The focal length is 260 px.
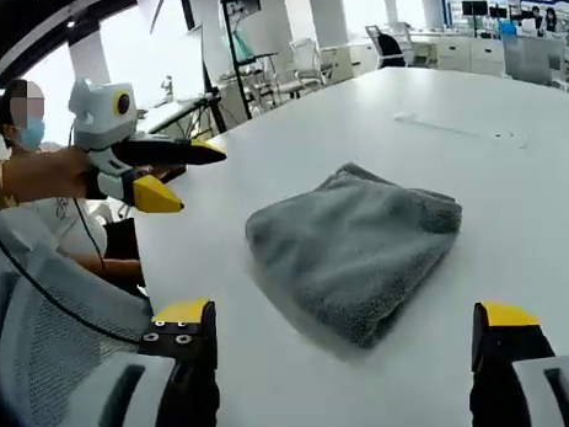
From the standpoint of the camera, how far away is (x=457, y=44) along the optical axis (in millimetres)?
1837

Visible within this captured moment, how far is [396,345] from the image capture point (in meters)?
0.173

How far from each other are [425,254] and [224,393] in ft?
0.722

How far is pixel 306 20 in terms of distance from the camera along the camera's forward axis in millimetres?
3564

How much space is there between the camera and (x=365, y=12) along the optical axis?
13.203 feet

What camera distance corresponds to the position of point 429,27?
4426 millimetres

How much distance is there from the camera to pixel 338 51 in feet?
11.657

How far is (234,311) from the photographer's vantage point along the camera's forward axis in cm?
25.4

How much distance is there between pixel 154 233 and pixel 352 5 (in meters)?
5.567

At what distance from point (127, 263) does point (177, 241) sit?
54.1 cm

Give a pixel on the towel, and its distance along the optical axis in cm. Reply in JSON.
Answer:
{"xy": [357, 241], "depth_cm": 23.7}

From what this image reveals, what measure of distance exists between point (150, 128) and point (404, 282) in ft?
2.581

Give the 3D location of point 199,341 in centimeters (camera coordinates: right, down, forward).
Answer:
(-3.3, 4.7, 8.4)

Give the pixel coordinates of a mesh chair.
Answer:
(43, 357)

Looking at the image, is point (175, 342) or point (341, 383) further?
point (341, 383)

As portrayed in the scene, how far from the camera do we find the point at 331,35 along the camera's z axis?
3760 mm

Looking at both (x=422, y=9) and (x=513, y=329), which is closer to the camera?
(x=513, y=329)

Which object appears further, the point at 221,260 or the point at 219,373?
the point at 221,260

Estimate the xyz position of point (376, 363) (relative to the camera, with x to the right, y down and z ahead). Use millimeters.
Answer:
(65, 119, 168)
